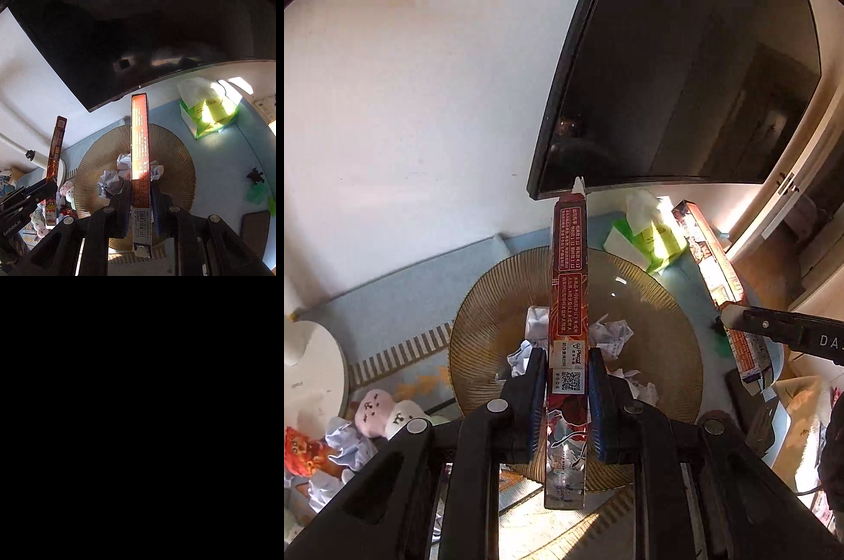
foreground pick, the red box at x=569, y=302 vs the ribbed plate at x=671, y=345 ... The red box
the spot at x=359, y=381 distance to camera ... 8.4 inches
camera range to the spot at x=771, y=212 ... 51.0 inches
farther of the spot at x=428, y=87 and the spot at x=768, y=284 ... The spot at x=768, y=284
